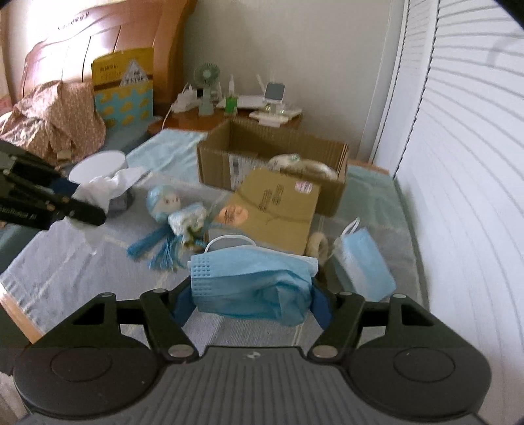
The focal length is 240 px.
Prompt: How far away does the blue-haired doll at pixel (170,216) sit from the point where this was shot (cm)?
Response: 29.3 cm

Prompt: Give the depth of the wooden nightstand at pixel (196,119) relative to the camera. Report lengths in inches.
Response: 31.7 in

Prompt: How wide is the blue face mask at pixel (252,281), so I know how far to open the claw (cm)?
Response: 3.9 cm

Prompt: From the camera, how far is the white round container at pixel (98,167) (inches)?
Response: 11.9 in

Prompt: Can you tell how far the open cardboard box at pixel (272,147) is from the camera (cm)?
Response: 44.7 cm

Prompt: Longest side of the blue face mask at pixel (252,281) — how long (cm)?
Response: 6.0 cm

